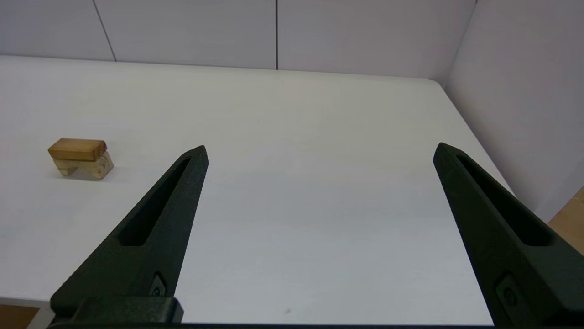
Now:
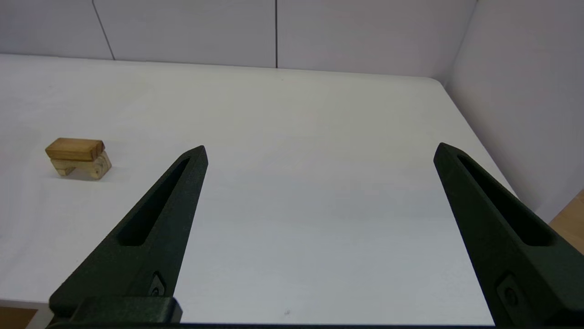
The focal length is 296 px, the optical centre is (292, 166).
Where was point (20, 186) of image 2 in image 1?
[22, 186]
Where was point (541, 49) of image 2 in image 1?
[540, 51]
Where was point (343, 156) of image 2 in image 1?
[343, 157]
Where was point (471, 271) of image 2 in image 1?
[470, 271]
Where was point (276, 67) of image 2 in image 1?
[277, 69]
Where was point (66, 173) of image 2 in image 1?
[69, 173]
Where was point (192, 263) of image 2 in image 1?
[193, 263]
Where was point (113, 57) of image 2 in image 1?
[114, 58]
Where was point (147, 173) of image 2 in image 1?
[148, 173]
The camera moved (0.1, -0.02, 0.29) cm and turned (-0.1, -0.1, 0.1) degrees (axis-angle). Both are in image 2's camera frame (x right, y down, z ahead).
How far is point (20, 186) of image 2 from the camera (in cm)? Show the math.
Same point in image 1: (22, 186)
Lens distortion: small
Without the rotation = (22, 186) rotated by (0.1, 0.1, -0.1) degrees = (23, 186)
Parallax in x = 23 − 20 = 3 px, too small to triangulate
Depth ≈ 41.2 cm
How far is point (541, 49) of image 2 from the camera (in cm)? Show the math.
Same point in image 1: (540, 51)
Lens distortion: small
Without the rotation = (540, 51) rotated by (0.1, 0.1, -0.1) degrees = (541, 50)
Parallax in y = 50 − 49 = 1 px, too small to triangulate
Depth ≈ 43.2 cm
